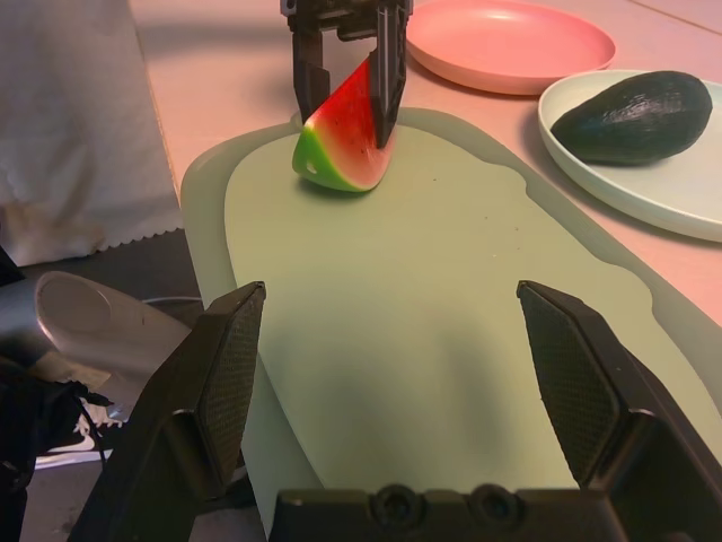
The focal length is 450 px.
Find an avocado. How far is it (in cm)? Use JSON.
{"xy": [650, 115], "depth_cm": 23.4}
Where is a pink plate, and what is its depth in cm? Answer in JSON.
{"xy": [494, 45], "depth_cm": 37.2}
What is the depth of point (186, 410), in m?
0.08
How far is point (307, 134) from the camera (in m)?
0.20
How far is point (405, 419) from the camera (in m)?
0.16
